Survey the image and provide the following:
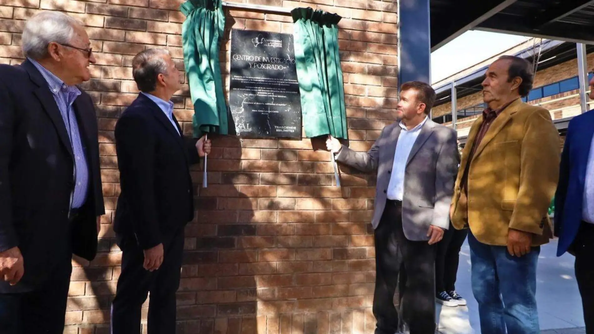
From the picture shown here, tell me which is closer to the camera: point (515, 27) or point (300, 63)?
point (300, 63)

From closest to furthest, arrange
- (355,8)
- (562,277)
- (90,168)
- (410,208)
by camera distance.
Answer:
(90,168)
(410,208)
(355,8)
(562,277)

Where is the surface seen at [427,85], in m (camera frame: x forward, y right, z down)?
(3.26, 1.08, -0.67)

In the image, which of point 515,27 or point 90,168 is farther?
point 515,27

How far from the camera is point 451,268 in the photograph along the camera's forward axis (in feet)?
15.5

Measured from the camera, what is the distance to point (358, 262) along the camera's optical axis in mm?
3488

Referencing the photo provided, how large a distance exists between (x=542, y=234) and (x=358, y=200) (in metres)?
1.50

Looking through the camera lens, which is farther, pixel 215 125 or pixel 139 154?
pixel 215 125

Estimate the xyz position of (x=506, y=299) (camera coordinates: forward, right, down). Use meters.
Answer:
(2.35, 1.25, 0.79)

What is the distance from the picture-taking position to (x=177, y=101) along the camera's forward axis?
320cm

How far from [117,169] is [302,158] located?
1.49m

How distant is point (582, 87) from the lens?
12.3 meters

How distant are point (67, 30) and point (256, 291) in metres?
2.30

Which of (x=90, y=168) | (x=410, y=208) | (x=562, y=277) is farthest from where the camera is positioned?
(x=562, y=277)

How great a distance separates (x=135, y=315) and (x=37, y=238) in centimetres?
85

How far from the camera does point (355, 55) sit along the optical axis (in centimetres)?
354

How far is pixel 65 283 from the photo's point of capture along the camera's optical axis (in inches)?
80.1

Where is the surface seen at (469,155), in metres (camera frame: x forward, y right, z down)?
(2.76, 1.21, -0.08)

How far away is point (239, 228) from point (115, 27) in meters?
1.90

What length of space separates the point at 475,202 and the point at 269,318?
188 cm

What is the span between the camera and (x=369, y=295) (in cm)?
349

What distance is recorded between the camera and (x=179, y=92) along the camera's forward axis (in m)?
3.21

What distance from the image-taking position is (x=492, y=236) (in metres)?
2.38
